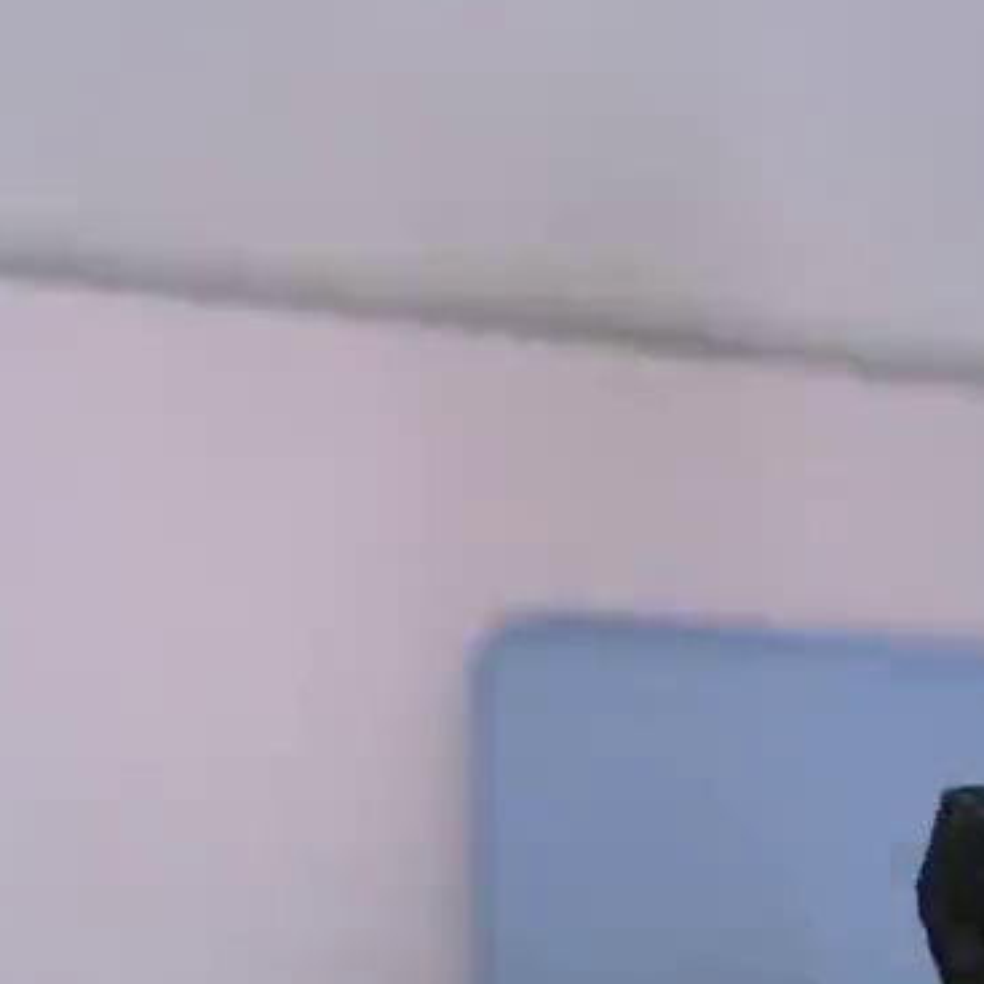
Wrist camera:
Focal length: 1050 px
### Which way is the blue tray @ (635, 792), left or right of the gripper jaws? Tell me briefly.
It's right for the blue tray @ (635, 792).

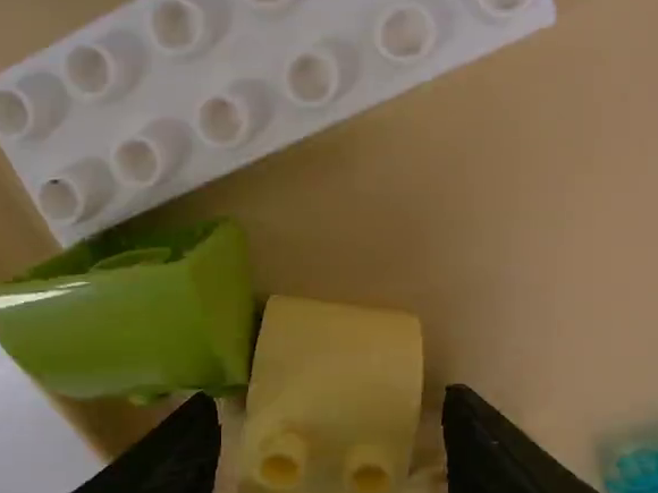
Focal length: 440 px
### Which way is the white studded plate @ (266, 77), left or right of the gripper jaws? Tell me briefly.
It's left for the white studded plate @ (266, 77).

